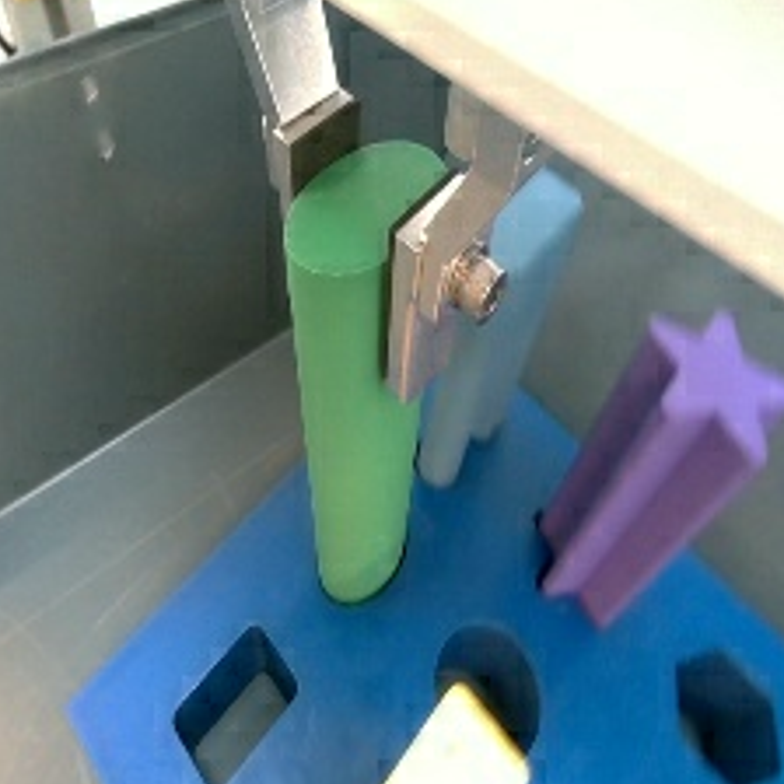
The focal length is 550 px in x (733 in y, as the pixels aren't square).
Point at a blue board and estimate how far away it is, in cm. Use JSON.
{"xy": [614, 747], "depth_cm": 21.2}
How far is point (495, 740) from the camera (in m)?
0.114
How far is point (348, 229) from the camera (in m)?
0.126
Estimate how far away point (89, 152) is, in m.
0.257
